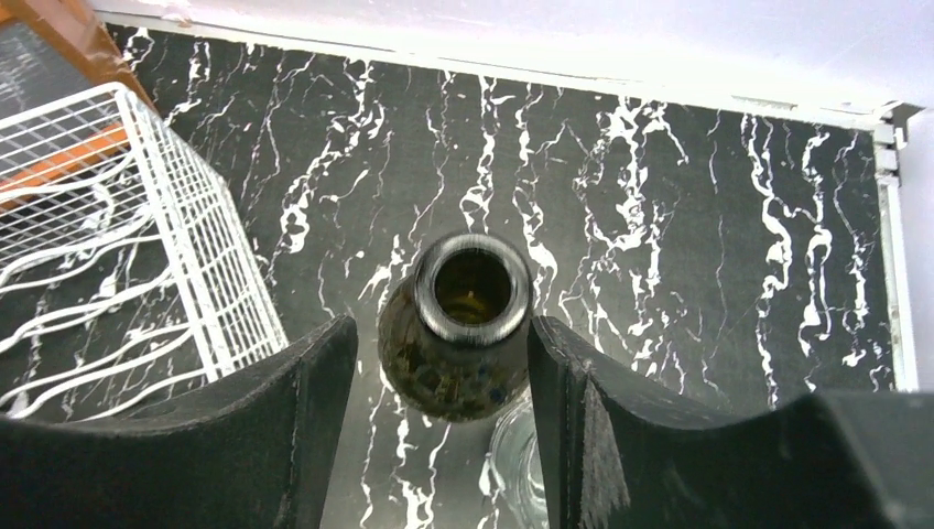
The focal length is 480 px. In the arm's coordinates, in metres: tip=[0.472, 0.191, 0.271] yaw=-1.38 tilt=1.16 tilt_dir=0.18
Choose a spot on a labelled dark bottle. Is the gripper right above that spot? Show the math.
Labelled dark bottle: at (465, 274)
Where the gripper would land: (442, 325)
Offset right in the picture ~ 0.007 m
Offset up in the picture ~ 0.009 m
Picture right, in the arm's axes = (cos(yaw), sin(yaw)) = (cos(-1.38), sin(-1.38)) = (0.190, -0.982)
Picture up, in the arm's axes = (-sin(yaw), cos(yaw)) = (0.982, 0.190)
Move = offset right * picture right + offset up * picture up = 0.007 * (0.190, -0.982) + 0.009 * (0.982, 0.190) = (0.010, -0.005) m
New position = tip + move = (0.472, 0.191) + (0.010, -0.005) = (0.482, 0.186) m
Distance to move = sqrt(0.010**2 + (-0.005)**2) = 0.011 m
Lined up (within 0.02 m)? 0.011 < 0.02, so yes
